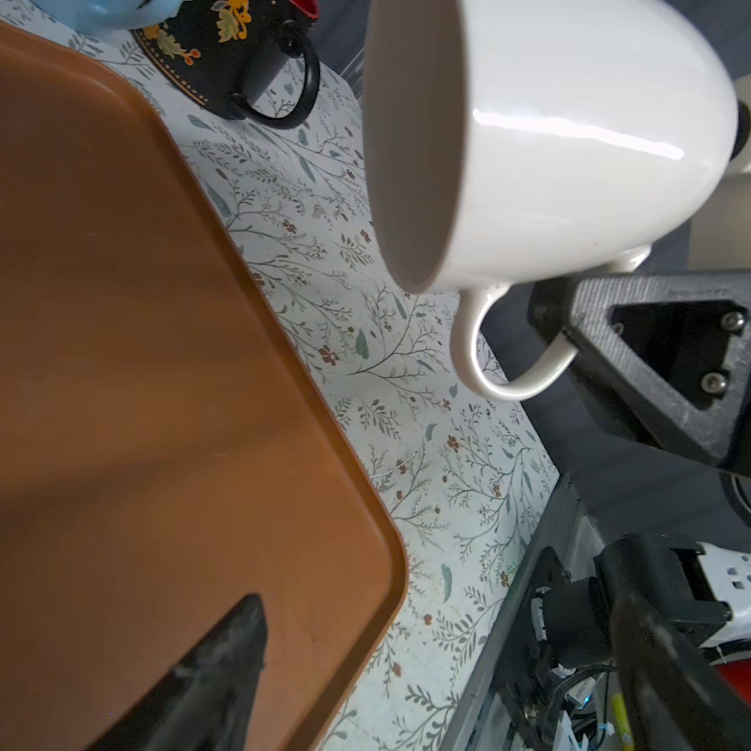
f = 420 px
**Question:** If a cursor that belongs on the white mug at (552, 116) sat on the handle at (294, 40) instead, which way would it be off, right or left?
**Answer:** left

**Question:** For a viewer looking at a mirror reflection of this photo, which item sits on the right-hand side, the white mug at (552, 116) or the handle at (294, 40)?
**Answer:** the handle

